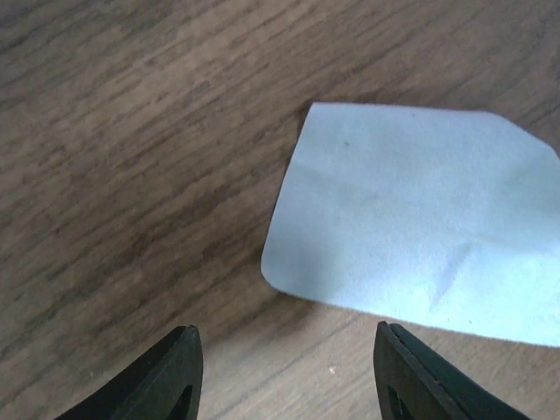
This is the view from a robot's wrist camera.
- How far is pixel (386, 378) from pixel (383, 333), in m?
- 0.010 m
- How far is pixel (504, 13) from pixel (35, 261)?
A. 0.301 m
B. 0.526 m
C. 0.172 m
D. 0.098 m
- C. 0.172 m
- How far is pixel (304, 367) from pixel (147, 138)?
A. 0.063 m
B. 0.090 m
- B. 0.090 m
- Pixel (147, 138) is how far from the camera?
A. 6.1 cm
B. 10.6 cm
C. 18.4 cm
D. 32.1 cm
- B. 10.6 cm
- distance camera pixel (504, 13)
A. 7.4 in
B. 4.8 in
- B. 4.8 in
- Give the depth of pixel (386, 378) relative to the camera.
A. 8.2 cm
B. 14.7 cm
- A. 8.2 cm
